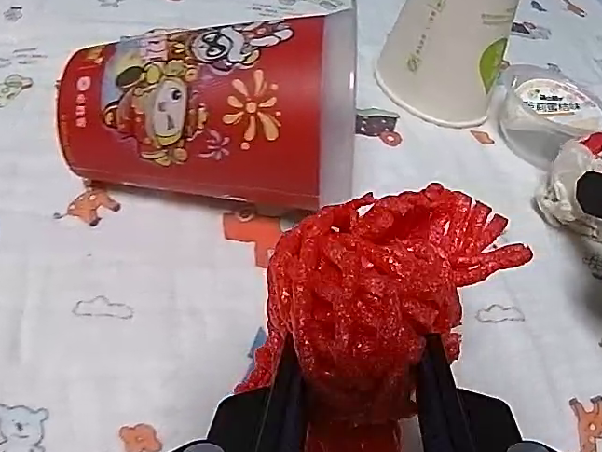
If the white cup near [439, 61] and the red cup near [242, 113] are sorted by x with reverse=True, which ends up last, the white cup near [439, 61] or the red cup near [242, 113]?
The red cup

Sweeping your gaze from the left side of the picture, which of the red cup near [242, 113] or the white cup near [439, 61] would you notice earlier?
The red cup

In a depth map where nearer surfaces are rendered brighter, which of the white cup near [439, 61] or the red cup near [242, 113] would appear darker?
The white cup

If the white cup near [439, 61] and the red cup near [242, 113] were towed in a line straight toward the camera, would the white cup near [439, 61] be in front?
No

